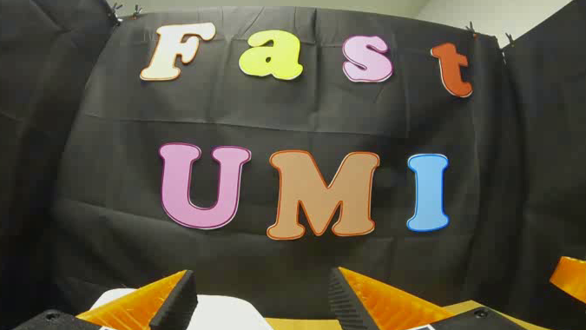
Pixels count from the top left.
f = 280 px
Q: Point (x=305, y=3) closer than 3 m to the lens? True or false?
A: true
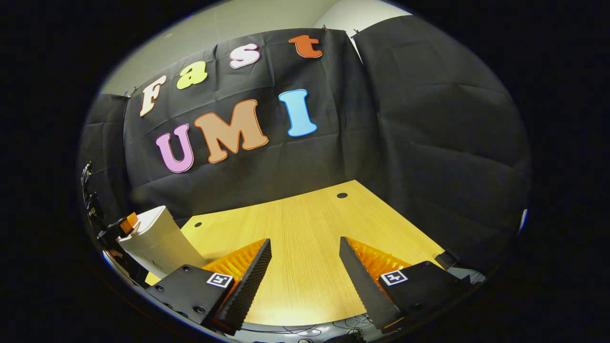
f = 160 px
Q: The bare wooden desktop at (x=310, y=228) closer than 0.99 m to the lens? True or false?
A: true
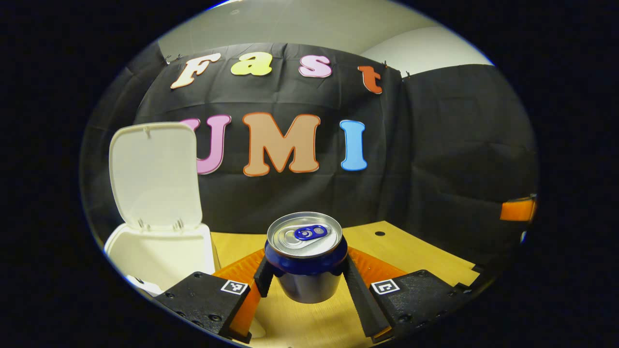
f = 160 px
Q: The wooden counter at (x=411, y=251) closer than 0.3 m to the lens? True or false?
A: false
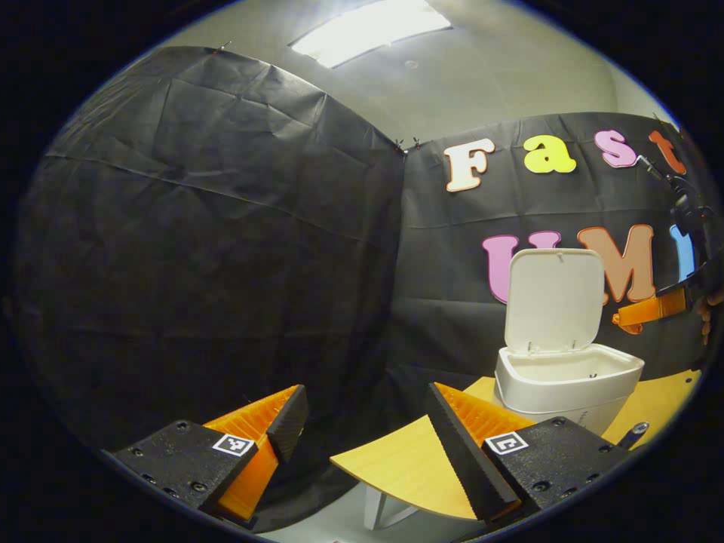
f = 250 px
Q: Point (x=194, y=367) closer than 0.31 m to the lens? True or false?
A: false
